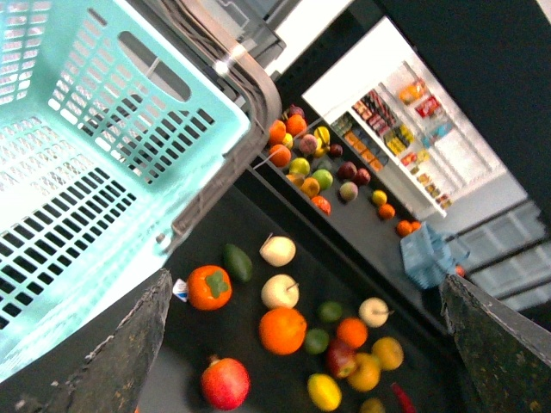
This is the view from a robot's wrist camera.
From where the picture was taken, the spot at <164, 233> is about 0.25 m away.
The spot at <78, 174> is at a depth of 0.44 m.
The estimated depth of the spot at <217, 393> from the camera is 0.55 m.
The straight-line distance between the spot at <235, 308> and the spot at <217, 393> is 0.20 m.
